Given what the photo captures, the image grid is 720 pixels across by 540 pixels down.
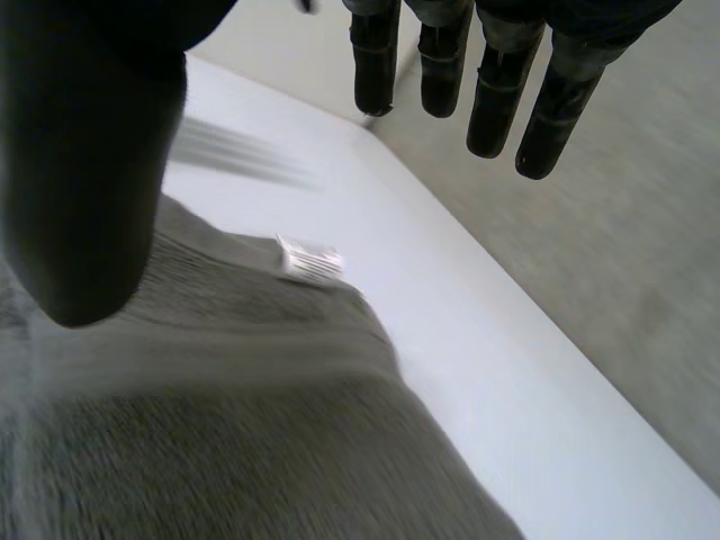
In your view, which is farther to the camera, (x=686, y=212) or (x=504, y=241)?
(x=504, y=241)

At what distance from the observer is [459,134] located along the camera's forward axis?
30.14 inches

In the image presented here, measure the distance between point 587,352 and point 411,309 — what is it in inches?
12.28

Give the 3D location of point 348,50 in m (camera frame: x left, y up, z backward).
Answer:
(0.014, 0.377, -0.770)

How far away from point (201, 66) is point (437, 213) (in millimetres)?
418

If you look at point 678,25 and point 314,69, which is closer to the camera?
point 678,25

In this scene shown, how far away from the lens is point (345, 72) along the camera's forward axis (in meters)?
0.796

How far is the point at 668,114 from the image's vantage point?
556 mm

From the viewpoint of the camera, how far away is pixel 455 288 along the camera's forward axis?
543 millimetres

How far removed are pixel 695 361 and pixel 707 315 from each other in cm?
5.6

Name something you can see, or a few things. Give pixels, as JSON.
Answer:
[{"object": "label", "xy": [308, 261]}]

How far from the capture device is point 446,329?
0.461 metres

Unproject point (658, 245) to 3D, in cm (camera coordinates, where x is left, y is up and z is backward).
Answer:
(-38.3, 2.6, -55.6)

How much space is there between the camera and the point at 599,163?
0.610m

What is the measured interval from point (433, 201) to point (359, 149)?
15.6 centimetres

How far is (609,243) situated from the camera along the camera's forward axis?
595mm

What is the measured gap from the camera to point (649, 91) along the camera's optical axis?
22.54 inches

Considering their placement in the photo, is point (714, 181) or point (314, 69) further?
point (314, 69)
